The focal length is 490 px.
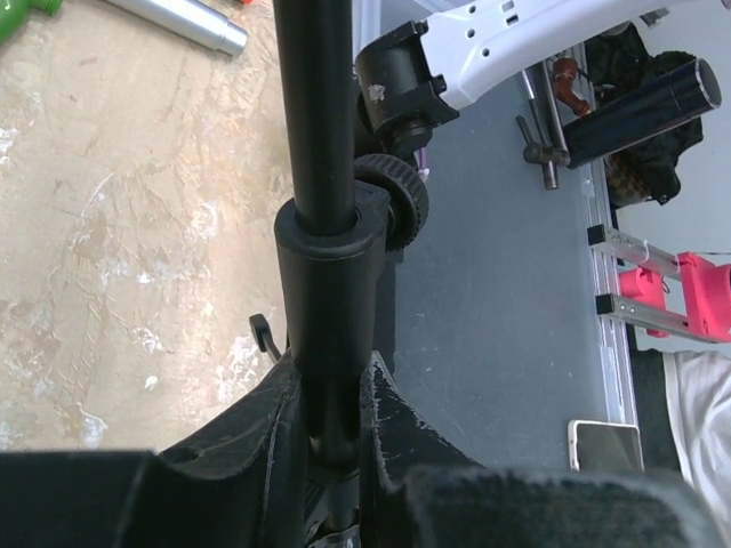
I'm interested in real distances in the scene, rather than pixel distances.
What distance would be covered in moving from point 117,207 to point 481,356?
0.40m

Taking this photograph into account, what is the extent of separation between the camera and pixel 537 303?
65.7cm

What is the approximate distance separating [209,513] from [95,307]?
0.34m

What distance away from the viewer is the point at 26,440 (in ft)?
0.99

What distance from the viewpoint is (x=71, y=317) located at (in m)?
0.33

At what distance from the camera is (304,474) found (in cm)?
11.1

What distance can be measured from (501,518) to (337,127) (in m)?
0.06

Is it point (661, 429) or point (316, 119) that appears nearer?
point (316, 119)

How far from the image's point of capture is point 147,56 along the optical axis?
40.9cm

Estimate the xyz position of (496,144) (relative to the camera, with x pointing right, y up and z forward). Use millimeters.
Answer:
(182, 180, 684)

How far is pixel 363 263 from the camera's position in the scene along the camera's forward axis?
0.09 meters

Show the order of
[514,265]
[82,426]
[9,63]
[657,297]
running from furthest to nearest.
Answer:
1. [657,297]
2. [514,265]
3. [9,63]
4. [82,426]

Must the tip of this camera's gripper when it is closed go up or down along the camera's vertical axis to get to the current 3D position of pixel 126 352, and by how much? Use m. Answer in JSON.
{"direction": "down", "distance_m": 0.030}

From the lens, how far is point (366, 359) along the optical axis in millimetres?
111

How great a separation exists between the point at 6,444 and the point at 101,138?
222 mm

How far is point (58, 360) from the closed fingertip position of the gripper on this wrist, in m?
0.26

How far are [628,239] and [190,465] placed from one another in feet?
2.93

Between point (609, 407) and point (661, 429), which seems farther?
point (661, 429)

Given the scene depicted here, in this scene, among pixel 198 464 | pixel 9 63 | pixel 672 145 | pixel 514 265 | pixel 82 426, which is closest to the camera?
pixel 198 464

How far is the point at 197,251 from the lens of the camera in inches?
15.62

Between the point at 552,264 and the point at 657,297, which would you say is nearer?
the point at 552,264

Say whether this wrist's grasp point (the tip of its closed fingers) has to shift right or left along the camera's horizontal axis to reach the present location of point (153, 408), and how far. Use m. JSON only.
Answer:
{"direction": "left", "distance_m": 0.144}

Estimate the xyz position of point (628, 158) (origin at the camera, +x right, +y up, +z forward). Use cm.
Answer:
(67.5, 29.8, 125.7)

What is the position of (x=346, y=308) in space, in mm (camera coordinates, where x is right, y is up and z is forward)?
(-4, -7, 92)

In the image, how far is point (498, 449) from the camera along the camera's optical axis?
547mm

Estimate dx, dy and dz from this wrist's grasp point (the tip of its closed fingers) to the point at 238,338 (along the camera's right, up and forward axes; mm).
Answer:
(-96, -27, 253)

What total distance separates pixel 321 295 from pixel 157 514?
0.171 ft
